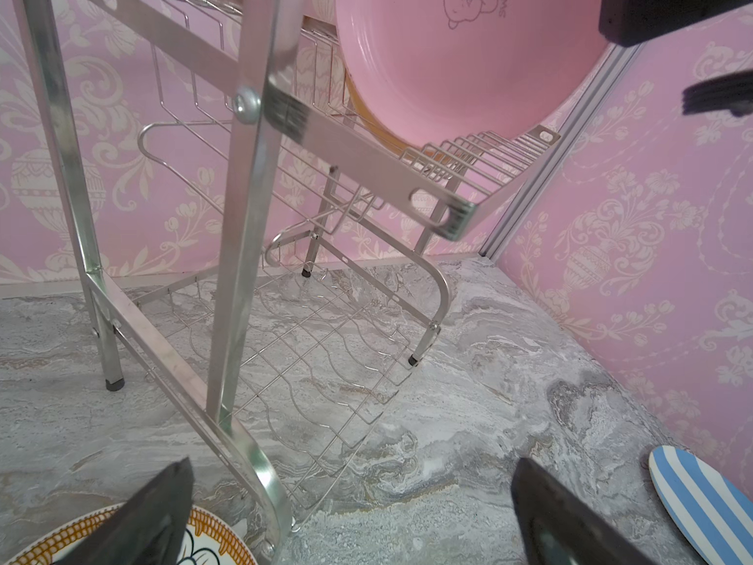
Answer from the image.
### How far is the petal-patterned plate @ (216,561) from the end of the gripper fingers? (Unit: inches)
9.8 in.

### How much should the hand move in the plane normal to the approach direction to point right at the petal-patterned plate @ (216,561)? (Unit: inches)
Left: 4.1 in, down: 8.2 in.

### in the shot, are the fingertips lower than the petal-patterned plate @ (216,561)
No.

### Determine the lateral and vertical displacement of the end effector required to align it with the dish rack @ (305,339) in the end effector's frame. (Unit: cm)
Left: 6.3 cm, down: 18.6 cm.

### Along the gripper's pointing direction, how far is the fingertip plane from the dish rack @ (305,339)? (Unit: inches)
13.1 in.

